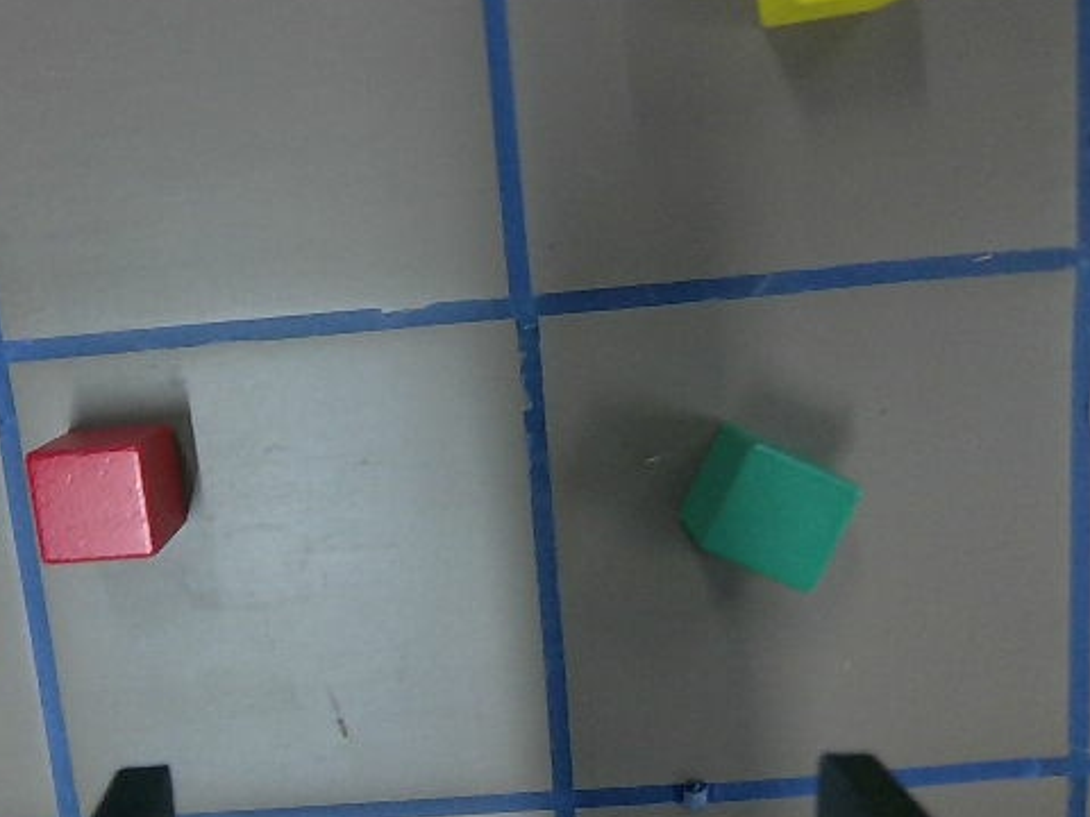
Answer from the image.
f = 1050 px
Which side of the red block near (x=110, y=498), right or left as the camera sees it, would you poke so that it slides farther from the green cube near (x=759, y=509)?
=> right
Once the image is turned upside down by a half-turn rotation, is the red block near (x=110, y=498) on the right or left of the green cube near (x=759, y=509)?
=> right
